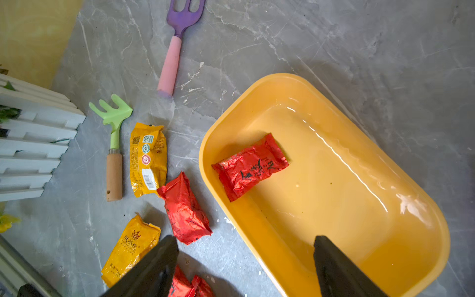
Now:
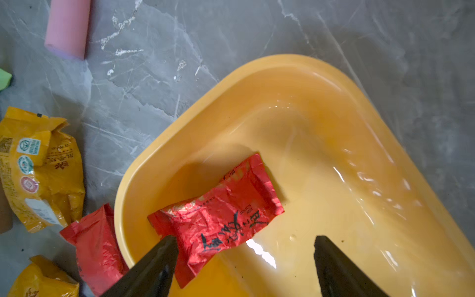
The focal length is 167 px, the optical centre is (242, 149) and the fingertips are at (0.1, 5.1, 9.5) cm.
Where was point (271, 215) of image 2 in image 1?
[281, 165]
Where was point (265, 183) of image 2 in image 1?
[276, 149]
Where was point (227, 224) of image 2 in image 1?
[254, 165]
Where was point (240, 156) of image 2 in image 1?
[259, 136]
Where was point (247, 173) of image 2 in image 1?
[264, 143]
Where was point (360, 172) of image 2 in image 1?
[334, 137]
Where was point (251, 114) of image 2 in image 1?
[264, 112]
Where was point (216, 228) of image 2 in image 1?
[248, 167]
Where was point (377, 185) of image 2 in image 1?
[345, 144]
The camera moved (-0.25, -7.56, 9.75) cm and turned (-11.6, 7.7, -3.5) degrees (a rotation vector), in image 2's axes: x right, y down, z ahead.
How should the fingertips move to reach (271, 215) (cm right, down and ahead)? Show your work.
Same point in image 1: (281, 165)
Lens distortion: small
With the camera's turn undone = (281, 165) rotated by (11.6, -7.7, 3.5) degrees = (258, 133)
Parallax in y = 133 - 215 = -82 px
Pixels from centre = 133 - 149 = -16 px
Depth = (focal length * move down - pixels from centre * move ahead) / parallax = (167 * (-7.56) - (-16) * 9.75) / (-82) = (-1262.52 - (-156)) / (-82) = -1106.52 / (-82) = 13.5 cm
Right of the camera: about 2.3 cm
Down from the camera: about 4.9 cm
From the fingertips = (right, down, depth) - fingertips = (2.3, 4.9, 13.5) - (0.1, 5.1, 9.5) = (2.2, -0.2, 4.0) cm
Between the fingers? no
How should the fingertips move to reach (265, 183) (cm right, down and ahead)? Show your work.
Same point in image 1: (276, 149)
Lens distortion: small
With the camera's turn undone = (276, 149) rotated by (11.6, -7.7, 3.5) degrees = (254, 116)
Parallax in y = 116 - 183 = -67 px
Pixels from centre = 116 - 149 = -33 px
Depth = (focal length * move down - pixels from centre * move ahead) / parallax = (167 * (-7.56) - (-33) * 9.75) / (-67) = (-1262.52 - (-321.75)) / (-67) = -940.77 / (-67) = 14.0 cm
Right of the camera: about 2.0 cm
Down from the camera: about 2.7 cm
From the fingertips = (right, down, depth) - fingertips = (2.0, 2.7, 14.0) - (0.1, 5.1, 9.5) = (1.9, -2.4, 4.5) cm
Between the fingers? no
